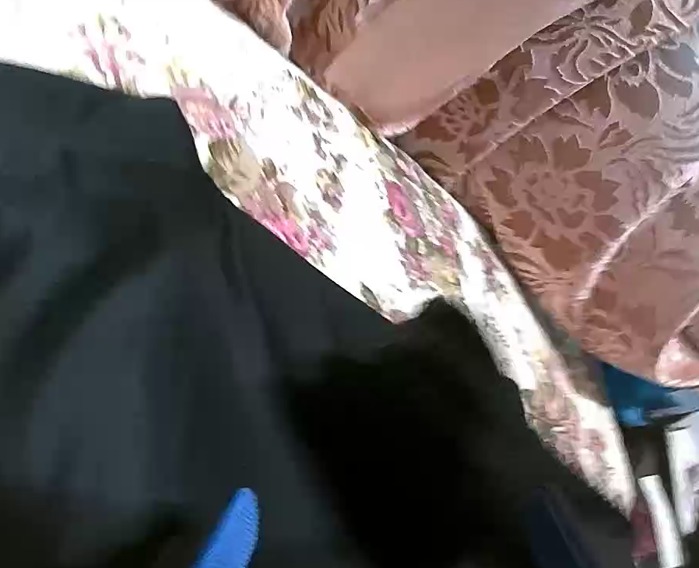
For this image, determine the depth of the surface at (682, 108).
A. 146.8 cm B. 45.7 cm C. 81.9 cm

B.

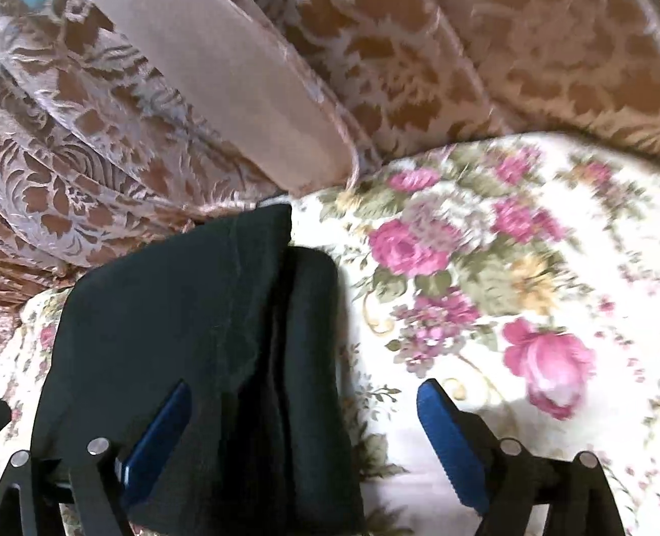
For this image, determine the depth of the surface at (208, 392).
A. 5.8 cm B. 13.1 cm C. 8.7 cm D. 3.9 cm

B.

